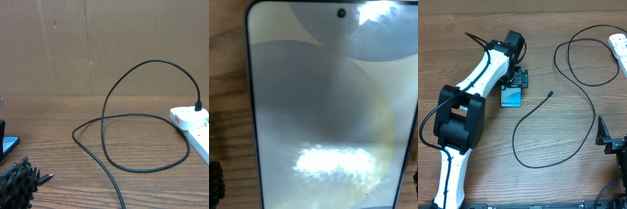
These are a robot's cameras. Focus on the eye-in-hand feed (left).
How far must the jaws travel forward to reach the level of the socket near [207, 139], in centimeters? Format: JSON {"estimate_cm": 23.3}
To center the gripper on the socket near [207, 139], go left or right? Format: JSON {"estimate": "right"}
